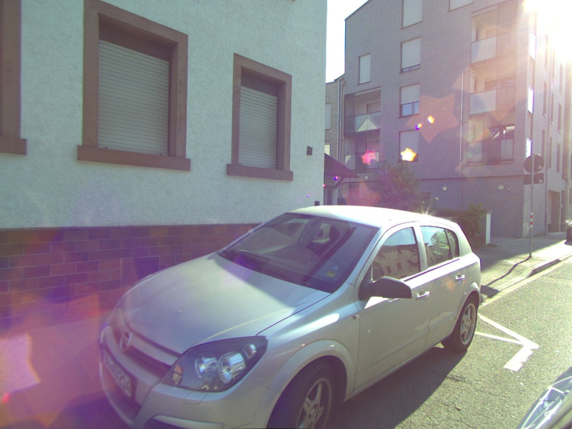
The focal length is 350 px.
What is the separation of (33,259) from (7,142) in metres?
1.17

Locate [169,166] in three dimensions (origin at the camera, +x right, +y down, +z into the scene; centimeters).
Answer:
(-160, -63, 480)

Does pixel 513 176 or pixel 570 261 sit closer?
pixel 570 261

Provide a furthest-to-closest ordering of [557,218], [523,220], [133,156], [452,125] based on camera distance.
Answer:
[557,218] → [452,125] → [523,220] → [133,156]

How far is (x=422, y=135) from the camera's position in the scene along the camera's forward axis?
899 inches

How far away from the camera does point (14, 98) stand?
3.54 meters

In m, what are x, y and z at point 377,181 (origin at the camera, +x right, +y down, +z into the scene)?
(4.14, -1.43, 16.24)

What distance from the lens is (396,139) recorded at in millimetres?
24131

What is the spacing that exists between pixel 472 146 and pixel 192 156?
2044cm

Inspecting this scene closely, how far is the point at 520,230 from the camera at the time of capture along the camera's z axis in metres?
19.5

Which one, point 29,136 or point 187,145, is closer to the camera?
point 29,136

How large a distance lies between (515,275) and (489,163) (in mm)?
13756

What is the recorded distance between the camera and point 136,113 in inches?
183

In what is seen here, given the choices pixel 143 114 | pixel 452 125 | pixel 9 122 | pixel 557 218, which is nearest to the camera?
pixel 9 122

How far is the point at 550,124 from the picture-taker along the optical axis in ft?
77.0

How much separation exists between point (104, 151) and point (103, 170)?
0.23 metres

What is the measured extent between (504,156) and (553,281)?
1408cm

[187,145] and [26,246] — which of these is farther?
[187,145]

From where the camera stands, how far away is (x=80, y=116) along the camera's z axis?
402cm

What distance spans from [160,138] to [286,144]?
2332 millimetres

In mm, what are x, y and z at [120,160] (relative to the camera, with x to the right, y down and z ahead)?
(-2051, -642, 4325)

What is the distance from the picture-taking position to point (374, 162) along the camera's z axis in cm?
2534

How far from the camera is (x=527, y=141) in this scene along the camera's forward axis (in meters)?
19.0
